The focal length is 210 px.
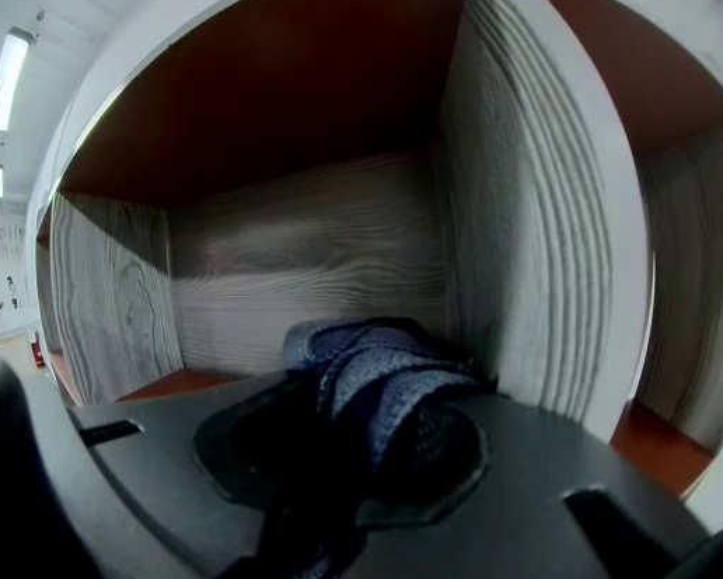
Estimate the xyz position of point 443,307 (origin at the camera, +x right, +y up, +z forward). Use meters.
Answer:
(0.064, -0.015, 0.161)

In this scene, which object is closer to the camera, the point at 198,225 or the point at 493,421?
the point at 493,421

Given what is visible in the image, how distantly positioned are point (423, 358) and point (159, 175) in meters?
0.231

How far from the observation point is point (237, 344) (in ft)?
0.660

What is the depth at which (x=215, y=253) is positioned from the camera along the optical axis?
192 mm

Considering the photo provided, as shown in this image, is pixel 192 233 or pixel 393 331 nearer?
pixel 393 331

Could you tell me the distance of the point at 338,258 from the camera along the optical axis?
171 mm

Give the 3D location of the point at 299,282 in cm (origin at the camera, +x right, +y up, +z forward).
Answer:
(-5.4, 0.6, 17.9)

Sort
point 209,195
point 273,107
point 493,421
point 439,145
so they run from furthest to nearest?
1. point 209,195
2. point 439,145
3. point 273,107
4. point 493,421

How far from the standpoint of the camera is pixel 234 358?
0.204 metres

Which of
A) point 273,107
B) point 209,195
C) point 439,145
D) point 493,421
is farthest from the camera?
point 209,195

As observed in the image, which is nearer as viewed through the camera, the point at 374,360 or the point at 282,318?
the point at 374,360

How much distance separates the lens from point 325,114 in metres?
0.097

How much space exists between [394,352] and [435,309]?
8.7 cm

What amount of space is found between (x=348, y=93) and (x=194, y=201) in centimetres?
21.5

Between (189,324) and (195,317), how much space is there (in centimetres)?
1.6

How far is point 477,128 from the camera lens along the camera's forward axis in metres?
0.062

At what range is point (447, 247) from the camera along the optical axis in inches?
5.42

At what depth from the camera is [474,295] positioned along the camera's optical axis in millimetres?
99

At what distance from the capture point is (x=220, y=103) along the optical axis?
2.73 inches

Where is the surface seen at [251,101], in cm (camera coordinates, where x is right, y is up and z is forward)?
(-5.5, 9.5, 7.5)

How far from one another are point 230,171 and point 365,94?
0.429ft
